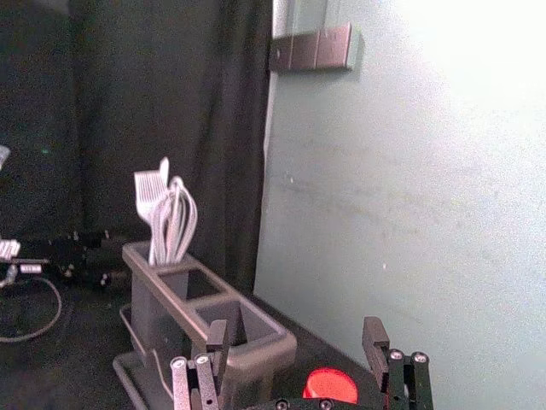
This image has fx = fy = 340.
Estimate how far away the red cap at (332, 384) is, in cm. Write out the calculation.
Real span ~ 2.9 cm
Edges: (306, 381), (356, 387)
Span in the image = sqrt((356 - 306)**2 + (387 - 381)**2) = 50 px
Distance = focal length * real span / span in the image = 340 * 2.9 / 50 = 19.7 cm
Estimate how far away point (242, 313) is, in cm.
29.0
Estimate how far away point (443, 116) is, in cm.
65.5
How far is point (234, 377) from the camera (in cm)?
21.4
